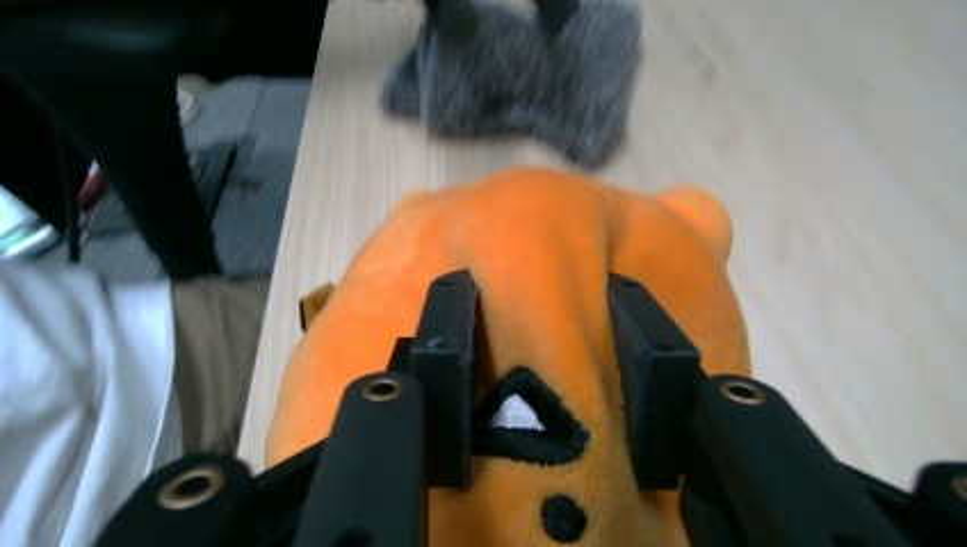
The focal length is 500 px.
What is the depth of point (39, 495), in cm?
22.1
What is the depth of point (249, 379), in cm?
30.3
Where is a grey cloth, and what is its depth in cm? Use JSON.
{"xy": [518, 83], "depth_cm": 27.4}
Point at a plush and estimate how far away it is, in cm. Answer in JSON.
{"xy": [546, 390], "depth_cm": 7.7}
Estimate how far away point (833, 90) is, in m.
0.300
